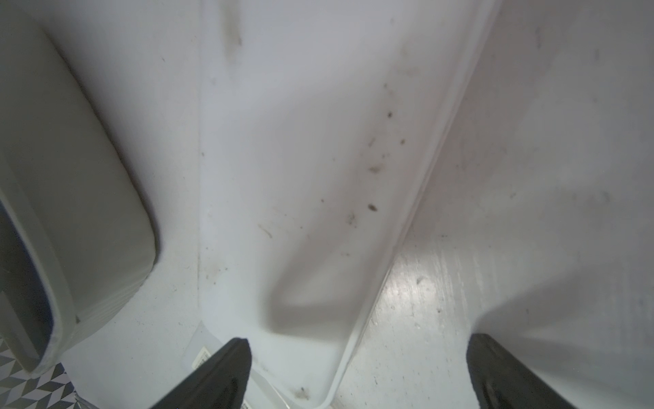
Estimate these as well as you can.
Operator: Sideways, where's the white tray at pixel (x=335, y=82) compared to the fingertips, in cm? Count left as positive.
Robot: +0.5
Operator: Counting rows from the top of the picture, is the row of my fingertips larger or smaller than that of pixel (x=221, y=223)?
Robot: larger
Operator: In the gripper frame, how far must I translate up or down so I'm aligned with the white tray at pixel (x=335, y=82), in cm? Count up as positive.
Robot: +8.9
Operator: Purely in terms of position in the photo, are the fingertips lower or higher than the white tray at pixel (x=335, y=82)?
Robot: lower
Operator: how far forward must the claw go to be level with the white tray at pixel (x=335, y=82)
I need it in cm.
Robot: 2.1
